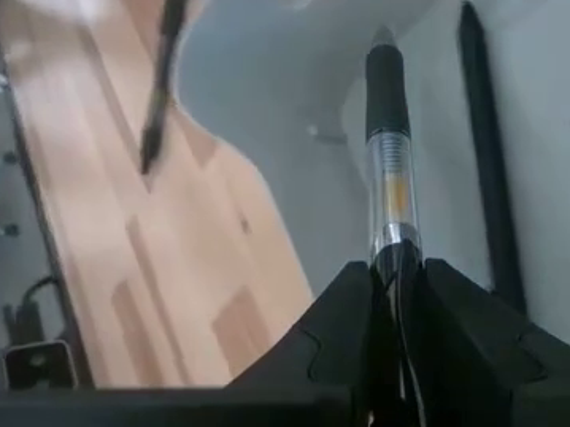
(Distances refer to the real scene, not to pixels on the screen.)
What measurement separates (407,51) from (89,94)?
29.3cm

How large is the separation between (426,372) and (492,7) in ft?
0.474

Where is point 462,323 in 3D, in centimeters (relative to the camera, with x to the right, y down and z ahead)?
(2.6, 1.6, 7.4)

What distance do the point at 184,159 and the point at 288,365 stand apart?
0.871 feet

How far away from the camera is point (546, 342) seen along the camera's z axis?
0.216 ft

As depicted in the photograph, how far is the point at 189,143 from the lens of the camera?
31.4cm

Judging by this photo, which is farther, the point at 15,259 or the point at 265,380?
the point at 15,259

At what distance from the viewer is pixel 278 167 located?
0.647 feet

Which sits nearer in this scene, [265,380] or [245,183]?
[265,380]

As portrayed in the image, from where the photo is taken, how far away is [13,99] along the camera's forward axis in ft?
1.746

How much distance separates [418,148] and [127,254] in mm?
234

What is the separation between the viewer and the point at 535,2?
0.165m

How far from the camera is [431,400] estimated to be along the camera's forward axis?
86 mm

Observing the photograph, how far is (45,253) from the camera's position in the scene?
0.461m

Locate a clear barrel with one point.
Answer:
[389, 162]

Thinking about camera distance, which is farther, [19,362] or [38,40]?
[38,40]

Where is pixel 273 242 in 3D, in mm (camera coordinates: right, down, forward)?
(-5, 14, 259)

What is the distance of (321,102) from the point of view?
0.727ft
